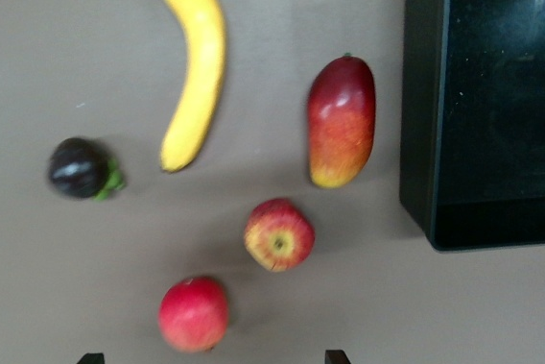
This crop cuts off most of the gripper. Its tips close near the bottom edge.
sideways offset the dark round fruit at (79, 171) vs gripper

Left: 5.7 inches

Are you pointing at the apple at (279, 234) closely enough that the miss is under 1.6 inches? Answer yes or no.

No

For the red-and-yellow mango-like fruit at (341, 109), give the up-or-down offset from the gripper's boresight in the wrist image.

Up: 5.7 inches

With 4.1 inches more along my pointing direction, would I still be short of the apple at (279, 234)? Answer yes or no.

Yes

Which way and how far, on each of its three axes, should the hand travel to reach the box at (473, 70)?

Right: 9.4 inches / up: 7.5 inches / forward: 8.4 inches

Are my finger tips less than 4.7 inches off from the banana at (194, 4)? Answer yes or no.

No

